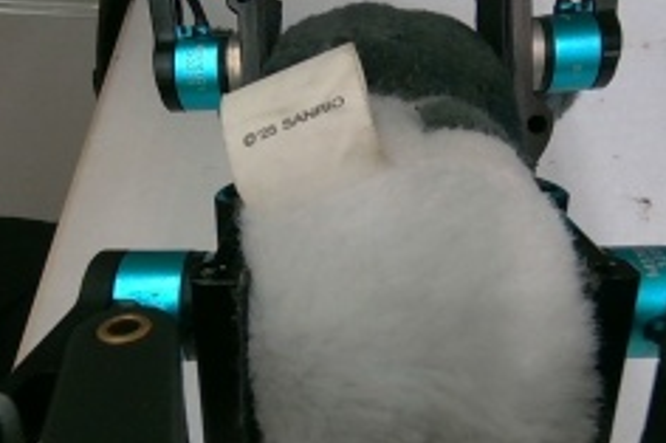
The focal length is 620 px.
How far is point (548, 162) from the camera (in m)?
0.286
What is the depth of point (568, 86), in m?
0.119
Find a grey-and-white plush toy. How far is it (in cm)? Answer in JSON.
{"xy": [424, 337], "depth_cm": 6.2}
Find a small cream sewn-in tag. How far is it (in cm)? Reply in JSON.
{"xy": [297, 128], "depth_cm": 6.7}
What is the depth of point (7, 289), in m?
0.408
